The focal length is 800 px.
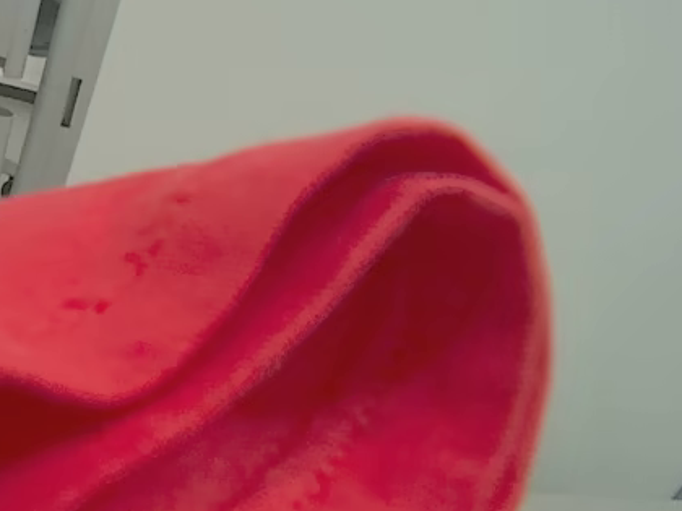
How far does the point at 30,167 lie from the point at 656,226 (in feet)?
2.015

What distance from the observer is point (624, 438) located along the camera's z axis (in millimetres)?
1047

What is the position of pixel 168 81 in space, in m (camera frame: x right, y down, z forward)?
(-0.127, -0.132, 0.615)

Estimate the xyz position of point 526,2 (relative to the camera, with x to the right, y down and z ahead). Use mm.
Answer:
(134, -192, 729)

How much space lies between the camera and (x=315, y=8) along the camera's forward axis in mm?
651

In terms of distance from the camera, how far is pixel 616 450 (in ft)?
3.443

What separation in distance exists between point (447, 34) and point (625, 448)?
588 mm

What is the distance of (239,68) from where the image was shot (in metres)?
0.642

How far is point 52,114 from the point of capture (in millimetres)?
582

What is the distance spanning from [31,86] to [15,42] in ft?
0.106

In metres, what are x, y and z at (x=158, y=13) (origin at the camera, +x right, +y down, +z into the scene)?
(-0.129, -0.174, 0.593)

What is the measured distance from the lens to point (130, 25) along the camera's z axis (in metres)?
0.586

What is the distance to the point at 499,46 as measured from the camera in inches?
29.01

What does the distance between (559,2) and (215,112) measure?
0.286m

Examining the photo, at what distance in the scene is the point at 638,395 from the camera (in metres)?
1.020

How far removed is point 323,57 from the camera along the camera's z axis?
671 millimetres
